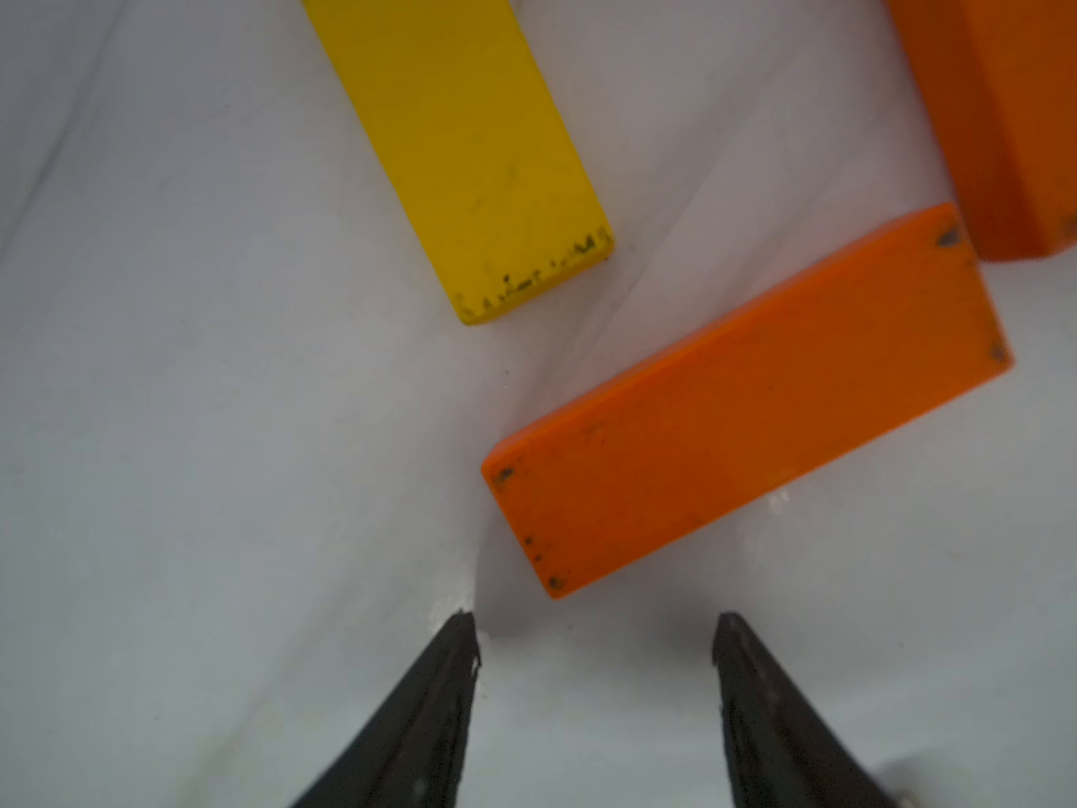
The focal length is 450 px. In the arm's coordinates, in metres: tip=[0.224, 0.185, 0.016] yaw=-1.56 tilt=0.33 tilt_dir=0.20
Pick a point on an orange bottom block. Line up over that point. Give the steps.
Orange bottom block: pixel (743, 398)
Going straight down, the gripper lands at: (597, 618)
Error right in the image ≈ 0.028 m
Error up in the image ≈ 0.051 m
Image right, in the arm's axes = (cos(yaw), sin(yaw)) = (cos(-1.56), sin(-1.56)) = (0.011, -1.000)
Image up, in the arm's axes = (-sin(yaw), cos(yaw)) = (1.000, 0.011)
Move = error right · image right + error up · image up = 0.028 · (0.011, -1.000) + 0.051 · (1.000, 0.011) = (0.051, -0.027) m
Target = tip + move = (0.224, 0.185) + (0.051, -0.027) = (0.275, 0.158) m
Distance to move = √(0.051² + (-0.027)²) = 0.058 m
Lined up to begin with (within 0.02 m)? 0.058 ≥ 0.02, so no
